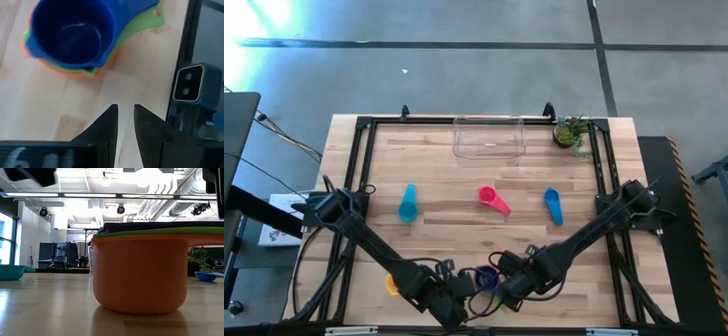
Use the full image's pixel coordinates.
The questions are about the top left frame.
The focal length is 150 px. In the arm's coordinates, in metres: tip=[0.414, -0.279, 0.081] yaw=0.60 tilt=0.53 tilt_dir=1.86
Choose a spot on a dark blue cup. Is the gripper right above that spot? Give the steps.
Dark blue cup: at (73, 32)
Where the gripper would land: (110, 110)
Offset right in the image ≈ -0.048 m
Offset up in the image ≈ 0.090 m
Image right, in the arm's axes = (cos(yaw), sin(yaw)) = (cos(0.60), sin(0.60)) = (0.825, 0.565)
Image up, in the arm's axes = (-sin(yaw), cos(yaw)) = (-0.565, 0.825)
Move = offset right × image right + offset up × image up = -0.048 × (0.825, 0.565) + 0.090 × (-0.565, 0.825) = (-0.090, 0.047) m
Target = tip + move = (0.414, -0.279) + (-0.090, 0.047) = (0.324, -0.232) m
Distance to move = √((-0.090)² + 0.047²) = 0.102 m
Lined up (within 0.02 m)? 0.102 ≥ 0.02, so no
